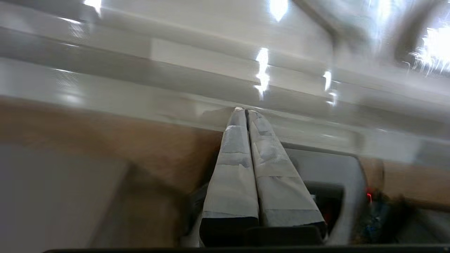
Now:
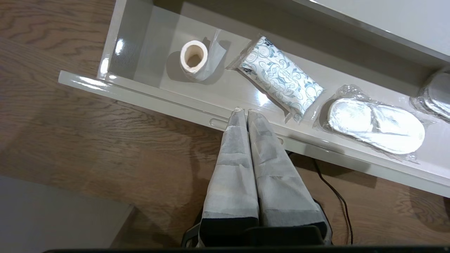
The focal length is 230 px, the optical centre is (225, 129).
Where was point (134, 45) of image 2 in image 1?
out of view
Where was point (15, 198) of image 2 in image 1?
out of view
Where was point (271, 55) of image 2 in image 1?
out of view
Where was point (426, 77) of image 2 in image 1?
out of view
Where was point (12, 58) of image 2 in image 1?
out of view
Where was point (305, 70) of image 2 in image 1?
out of view
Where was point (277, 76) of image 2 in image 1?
out of view
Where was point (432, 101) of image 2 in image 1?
out of view
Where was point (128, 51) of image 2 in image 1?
out of view
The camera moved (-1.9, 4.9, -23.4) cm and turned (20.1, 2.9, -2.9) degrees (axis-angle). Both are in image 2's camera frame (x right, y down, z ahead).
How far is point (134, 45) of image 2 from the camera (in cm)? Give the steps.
In image 1: out of view, so can't triangulate
Depth ≈ 48.0 cm
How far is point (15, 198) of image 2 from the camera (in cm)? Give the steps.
In image 1: out of view, so can't triangulate
Depth ≈ 78.6 cm
